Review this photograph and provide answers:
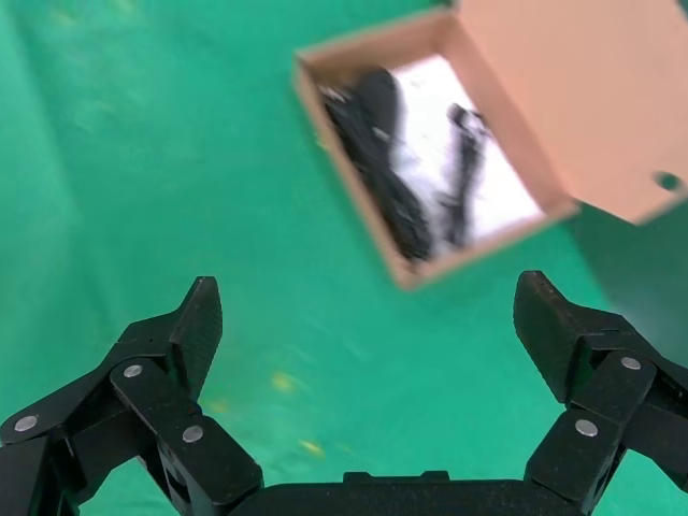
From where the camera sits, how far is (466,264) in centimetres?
46.9

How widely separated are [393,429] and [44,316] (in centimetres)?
30.3

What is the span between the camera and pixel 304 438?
390 millimetres

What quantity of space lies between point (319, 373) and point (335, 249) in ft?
0.374

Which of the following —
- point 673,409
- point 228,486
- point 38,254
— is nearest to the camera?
point 228,486

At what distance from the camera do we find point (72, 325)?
1.210 ft

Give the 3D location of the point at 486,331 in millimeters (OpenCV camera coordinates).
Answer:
(138, 71, 456)

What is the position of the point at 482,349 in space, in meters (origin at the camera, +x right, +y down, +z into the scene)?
(0.132, 0.088, 0.449)

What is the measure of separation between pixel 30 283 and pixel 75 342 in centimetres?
6.1

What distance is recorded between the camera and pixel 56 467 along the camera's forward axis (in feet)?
0.274

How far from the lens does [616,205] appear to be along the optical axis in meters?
0.460

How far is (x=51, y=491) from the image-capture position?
79 millimetres

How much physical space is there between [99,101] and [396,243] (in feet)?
0.988

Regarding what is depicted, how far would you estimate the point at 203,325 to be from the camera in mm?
129

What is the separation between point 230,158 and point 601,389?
0.399 m

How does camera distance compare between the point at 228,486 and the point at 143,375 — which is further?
the point at 143,375

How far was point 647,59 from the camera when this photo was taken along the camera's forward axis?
491 millimetres

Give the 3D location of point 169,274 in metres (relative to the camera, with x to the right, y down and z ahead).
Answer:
(-0.149, 0.014, 0.398)

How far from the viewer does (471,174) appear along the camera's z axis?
48.2 centimetres

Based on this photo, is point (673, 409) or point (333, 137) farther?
point (333, 137)

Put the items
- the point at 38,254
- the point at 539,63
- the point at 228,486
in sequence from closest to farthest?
the point at 228,486 → the point at 38,254 → the point at 539,63

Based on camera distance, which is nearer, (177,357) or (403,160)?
(177,357)

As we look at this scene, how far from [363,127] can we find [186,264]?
0.211 meters
